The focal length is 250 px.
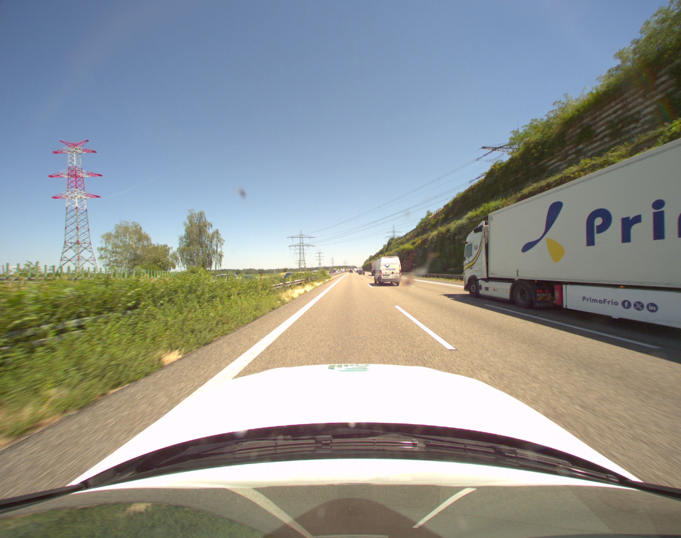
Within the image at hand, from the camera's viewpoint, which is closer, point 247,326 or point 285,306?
point 247,326

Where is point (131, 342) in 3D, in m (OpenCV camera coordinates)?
(-3.29, 1.14, 3.92)

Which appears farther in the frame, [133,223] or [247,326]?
[133,223]

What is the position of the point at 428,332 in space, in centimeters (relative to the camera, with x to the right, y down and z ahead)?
(197, 152, 600)

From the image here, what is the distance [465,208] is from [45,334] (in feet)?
183

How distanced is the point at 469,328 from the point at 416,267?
5679cm

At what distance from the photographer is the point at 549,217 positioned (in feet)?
27.3

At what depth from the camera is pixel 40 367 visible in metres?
3.21

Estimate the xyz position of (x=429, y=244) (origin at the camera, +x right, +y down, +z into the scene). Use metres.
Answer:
(17.43, -4.70, 52.92)

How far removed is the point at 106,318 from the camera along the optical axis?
4.28 metres

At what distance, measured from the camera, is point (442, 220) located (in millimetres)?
61201

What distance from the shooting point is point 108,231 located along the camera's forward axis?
40907 millimetres

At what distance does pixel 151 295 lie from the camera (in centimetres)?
546

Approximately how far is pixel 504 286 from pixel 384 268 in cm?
1227

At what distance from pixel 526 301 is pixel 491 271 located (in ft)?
8.30

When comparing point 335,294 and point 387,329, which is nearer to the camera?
point 387,329

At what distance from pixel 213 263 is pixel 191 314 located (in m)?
51.3

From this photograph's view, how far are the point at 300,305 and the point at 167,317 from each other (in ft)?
19.5

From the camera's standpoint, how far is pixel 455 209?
185 ft

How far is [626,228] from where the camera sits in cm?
600

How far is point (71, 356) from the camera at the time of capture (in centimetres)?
344

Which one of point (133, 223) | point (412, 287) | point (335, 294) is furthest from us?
point (133, 223)

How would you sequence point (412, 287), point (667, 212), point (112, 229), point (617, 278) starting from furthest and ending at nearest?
point (112, 229)
point (412, 287)
point (617, 278)
point (667, 212)
